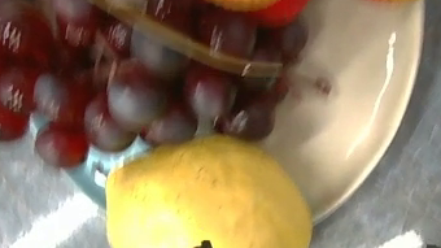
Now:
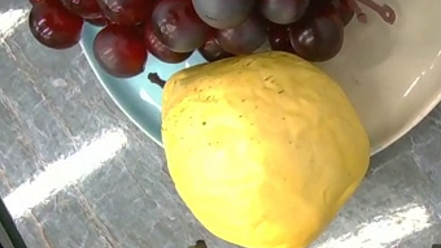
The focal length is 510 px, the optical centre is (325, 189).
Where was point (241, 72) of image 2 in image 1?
[175, 165]
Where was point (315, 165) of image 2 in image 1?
[252, 245]
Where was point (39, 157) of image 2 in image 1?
[4, 238]
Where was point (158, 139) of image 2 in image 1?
hidden
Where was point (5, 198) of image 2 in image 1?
out of view
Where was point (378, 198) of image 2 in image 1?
out of view
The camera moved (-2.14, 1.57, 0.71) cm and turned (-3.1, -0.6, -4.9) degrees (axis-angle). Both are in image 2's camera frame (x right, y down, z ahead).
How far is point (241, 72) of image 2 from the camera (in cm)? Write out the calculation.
In image 1: (175, 165)
Lens distortion: small
Without the rotation = (175, 165) rotated by (3.1, 0.6, 4.9) degrees = (184, 125)
Parallax in x = 184 - 241 = -57 px
Pixels from centre = 184 - 325 = -141 px
Depth = (focal length * move right - pixels from centre * move ahead) / parallax = (510 * (-2.14) - (-141) * 0.71) / (-57) = (-1091.4 - (-100.11)) / (-57) = -991.29 / (-57) = 17.4 cm
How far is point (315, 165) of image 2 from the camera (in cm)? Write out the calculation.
In image 1: (252, 245)
Lens distortion: small
Without the rotation = (252, 245) rotated by (3.1, 0.6, 4.9) degrees = (254, 211)
Parallax in x = 254 - 315 = -61 px
Pixels from centre = 254 - 325 = -71 px
Depth = (focal length * move right - pixels from centre * move ahead) / parallax = (510 * (-2.14) - (-71) * 0.71) / (-61) = (-1091.4 - (-50.41)) / (-61) = -1040.99 / (-61) = 17.1 cm
